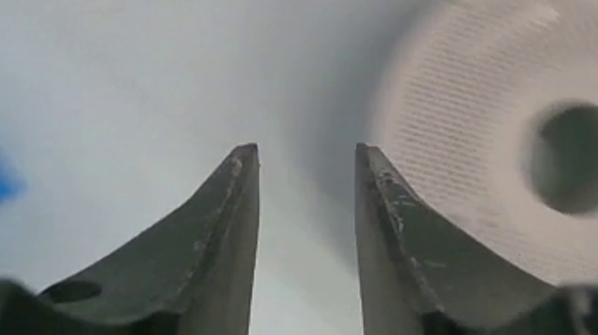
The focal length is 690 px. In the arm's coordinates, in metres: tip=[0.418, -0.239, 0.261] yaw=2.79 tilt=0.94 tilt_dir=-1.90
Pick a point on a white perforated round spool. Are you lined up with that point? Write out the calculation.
White perforated round spool: pixel (528, 44)
Going straight down, the gripper lands at: (323, 125)
Offset right in the picture ≈ 0.099 m
Offset up in the picture ≈ 0.038 m
Picture right, in the arm's axes = (cos(yaw), sin(yaw)) = (cos(2.79), sin(2.79)) = (-0.939, 0.344)
Picture up, in the arm's axes = (-sin(yaw), cos(yaw)) = (-0.344, -0.939)
Move = offset right × picture right + offset up × picture up = 0.099 × (-0.939, 0.344) + 0.038 × (-0.344, -0.939) = (-0.106, -0.002) m
New position = tip + move = (0.418, -0.239) + (-0.106, -0.002) = (0.312, -0.241) m
Length of the move = √((-0.106)² + (-0.002)²) = 0.106 m
Lined up (within 0.02 m)? 0.106 ≥ 0.02, so no
